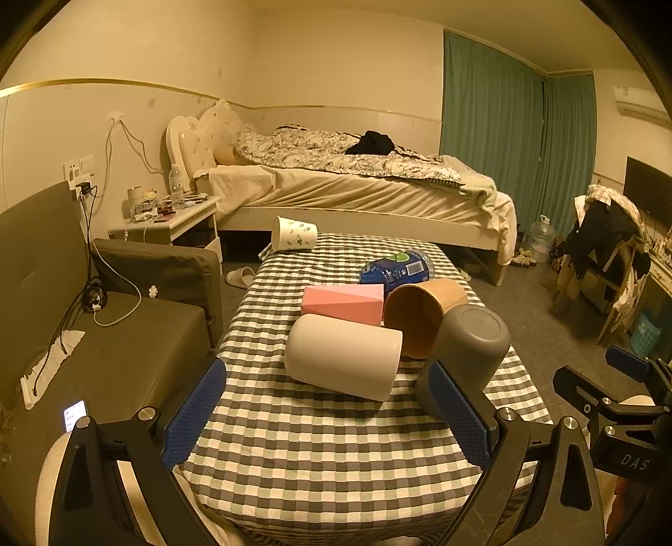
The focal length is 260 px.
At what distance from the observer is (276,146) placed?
1489 millimetres

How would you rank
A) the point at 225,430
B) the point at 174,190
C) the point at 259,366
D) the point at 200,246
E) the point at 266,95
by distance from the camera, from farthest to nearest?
the point at 266,95 > the point at 200,246 > the point at 174,190 > the point at 259,366 > the point at 225,430

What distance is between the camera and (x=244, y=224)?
52.94 inches

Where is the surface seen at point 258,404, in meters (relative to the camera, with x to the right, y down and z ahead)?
(-0.065, 0.111, 0.224)

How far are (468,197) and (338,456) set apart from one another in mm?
1450

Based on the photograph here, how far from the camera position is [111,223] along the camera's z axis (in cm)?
83.3

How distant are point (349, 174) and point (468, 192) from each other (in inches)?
26.03

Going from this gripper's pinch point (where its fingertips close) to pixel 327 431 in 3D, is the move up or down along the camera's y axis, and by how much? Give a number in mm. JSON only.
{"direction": "down", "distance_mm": 93}

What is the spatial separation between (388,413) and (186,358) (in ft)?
1.84

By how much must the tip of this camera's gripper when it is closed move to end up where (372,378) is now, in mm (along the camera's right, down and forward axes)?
(39, 41, 75)

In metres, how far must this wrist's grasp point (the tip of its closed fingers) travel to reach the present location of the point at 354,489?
0.13

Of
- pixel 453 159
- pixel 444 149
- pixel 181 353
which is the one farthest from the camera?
pixel 444 149

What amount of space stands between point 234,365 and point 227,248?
1.55 meters

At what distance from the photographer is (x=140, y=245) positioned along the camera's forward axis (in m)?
0.69

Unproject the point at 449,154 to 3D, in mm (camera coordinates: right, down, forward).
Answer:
(1381, -1503, 2392)

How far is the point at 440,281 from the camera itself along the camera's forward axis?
30.1cm

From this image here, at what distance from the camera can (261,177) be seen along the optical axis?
4.141 ft

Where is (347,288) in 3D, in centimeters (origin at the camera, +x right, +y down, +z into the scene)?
(2.5, 0.1, 30.7)

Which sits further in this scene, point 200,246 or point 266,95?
point 266,95

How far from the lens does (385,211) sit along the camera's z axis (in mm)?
1305

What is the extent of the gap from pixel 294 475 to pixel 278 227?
16.16 inches

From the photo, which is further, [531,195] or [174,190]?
[531,195]

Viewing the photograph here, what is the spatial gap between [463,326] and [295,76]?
294.7cm

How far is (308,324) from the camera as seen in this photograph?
0.768 ft

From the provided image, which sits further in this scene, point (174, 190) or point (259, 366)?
point (174, 190)

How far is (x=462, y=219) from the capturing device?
1289mm

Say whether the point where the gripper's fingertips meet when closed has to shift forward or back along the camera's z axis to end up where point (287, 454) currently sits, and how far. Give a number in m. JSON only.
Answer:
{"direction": "forward", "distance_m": 0.053}
